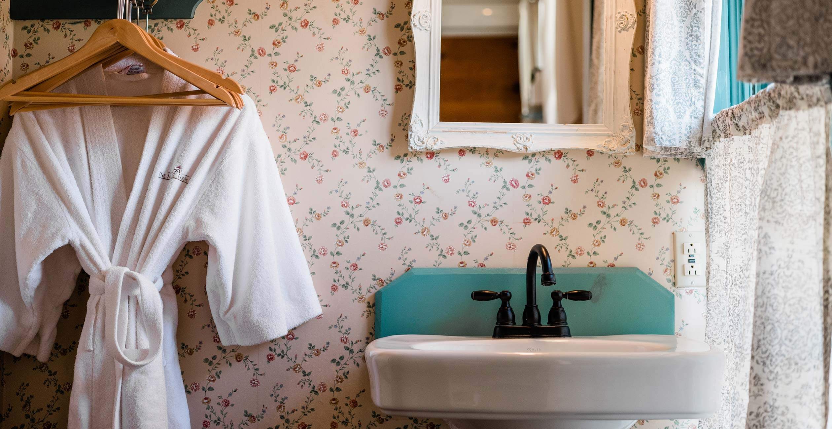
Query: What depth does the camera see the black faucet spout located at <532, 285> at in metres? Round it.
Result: roughly 1.4 meters
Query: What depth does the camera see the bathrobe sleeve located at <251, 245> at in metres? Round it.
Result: roughly 1.4 meters
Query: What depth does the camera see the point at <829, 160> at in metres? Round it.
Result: roughly 1.1 meters
